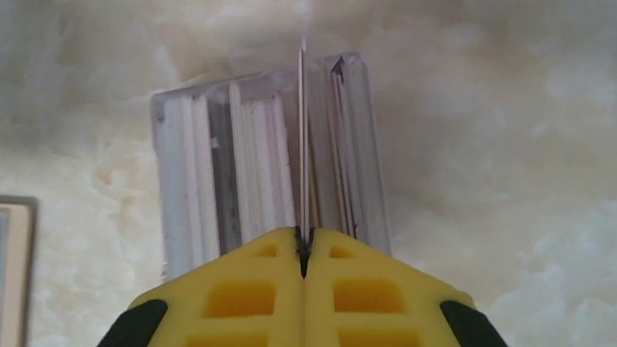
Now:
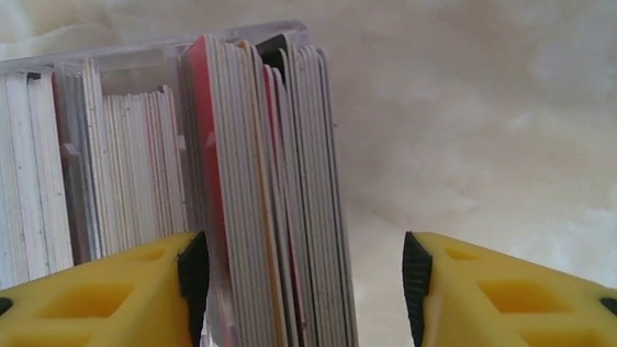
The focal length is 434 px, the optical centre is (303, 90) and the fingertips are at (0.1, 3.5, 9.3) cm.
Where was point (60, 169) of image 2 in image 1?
[210, 153]
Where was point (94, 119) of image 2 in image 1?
[236, 115]
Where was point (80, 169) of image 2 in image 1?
[220, 155]
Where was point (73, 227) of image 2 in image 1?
[216, 190]
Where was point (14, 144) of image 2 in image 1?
[184, 137]
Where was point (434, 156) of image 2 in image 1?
[472, 159]
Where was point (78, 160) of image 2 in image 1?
[218, 150]
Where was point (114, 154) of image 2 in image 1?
[246, 137]
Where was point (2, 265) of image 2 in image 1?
[173, 213]
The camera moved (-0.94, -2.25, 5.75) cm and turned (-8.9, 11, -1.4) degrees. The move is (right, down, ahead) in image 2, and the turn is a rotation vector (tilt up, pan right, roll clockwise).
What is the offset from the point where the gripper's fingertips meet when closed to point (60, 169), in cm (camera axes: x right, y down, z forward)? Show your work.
Match in image 1: (210, 153)
Lens distortion: small
Corrected for the turn = (210, 153) rotated by (8.9, -11, 1.4) degrees = (118, 83)
Shift in y = 83 − 169 = -86 px
Pixels from centre = 83 − 90 = -7 px
Depth = (focal length × move down − pixels from centre × move ahead) ÷ shift = (434 × (-2.25) − (-7) × 5.75) ÷ (-86) = (-976.5 − (-40.25)) ÷ (-86) = -936.25 ÷ (-86) = 10.9 cm
Right of the camera = (x − centre x) × depth ÷ focal length = (60 − 303) × 10.9 ÷ 434 = -6.1 cm
Down from the camera = (y − centre y) × depth ÷ focal length = (169 − 90) × 10.9 ÷ 434 = 2.0 cm
Offset = (right, down, depth) − fingertips = (-6.1, 2.0, 10.9) − (0.1, 3.5, 9.3) = (-6.2, -1.5, 1.6) cm
Would the fingertips close on that exact spot? no
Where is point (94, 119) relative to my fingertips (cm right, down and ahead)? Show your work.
Match in image 1: (236, 115)
Lens distortion: small
Corrected for the turn = (236, 115) rotated by (8.9, -11, 1.4) degrees = (147, 44)
Shift in y = 44 − 119 = -75 px
Pixels from centre = 44 − 90 = -46 px
Depth = (focal length × move down − pixels from centre × move ahead) ÷ shift = (434 × (-2.25) − (-46) × 5.75) ÷ (-75) = (-976.5 − (-264.5)) ÷ (-75) = -712 ÷ (-75) = 9.5 cm
Right of the camera = (x − centre x) × depth ÷ focal length = (94 − 303) × 9.5 ÷ 434 = -4.6 cm
Down from the camera = (y − centre y) × depth ÷ focal length = (119 − 90) × 9.5 ÷ 434 = 0.6 cm
Offset = (right, down, depth) − fingertips = (-4.6, 0.6, 9.5) − (0.1, 3.5, 9.3) = (-4.7, -2.9, 0.2) cm
Would the fingertips close on that exact spot? no
